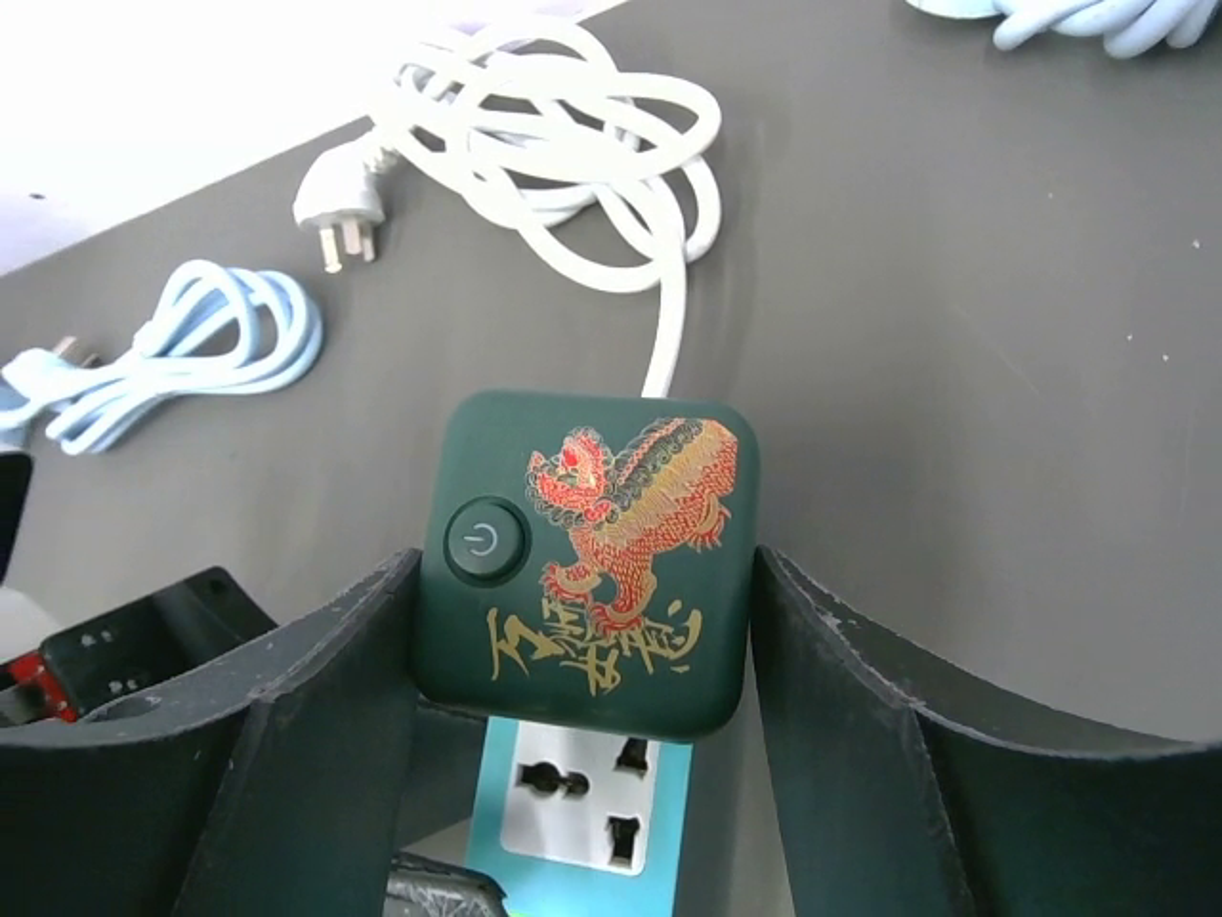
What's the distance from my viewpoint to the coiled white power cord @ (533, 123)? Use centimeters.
24.9
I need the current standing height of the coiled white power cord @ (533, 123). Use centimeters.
4.0
